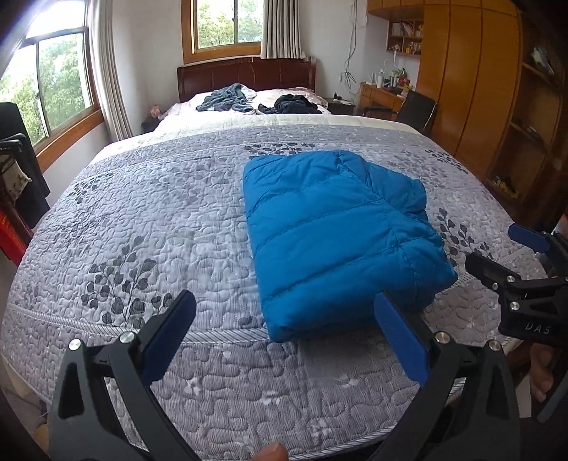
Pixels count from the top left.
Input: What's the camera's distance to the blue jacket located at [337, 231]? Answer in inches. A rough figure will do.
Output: approximately 9 inches
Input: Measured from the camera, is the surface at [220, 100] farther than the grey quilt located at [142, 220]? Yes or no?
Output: yes
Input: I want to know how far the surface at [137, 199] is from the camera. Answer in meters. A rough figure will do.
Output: approximately 0.40 meters
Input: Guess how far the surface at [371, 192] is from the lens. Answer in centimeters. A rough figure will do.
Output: approximately 26 centimeters
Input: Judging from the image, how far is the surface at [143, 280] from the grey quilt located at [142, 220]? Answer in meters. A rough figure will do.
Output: approximately 0.14 meters
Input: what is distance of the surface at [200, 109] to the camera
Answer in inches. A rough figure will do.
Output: approximately 76 inches
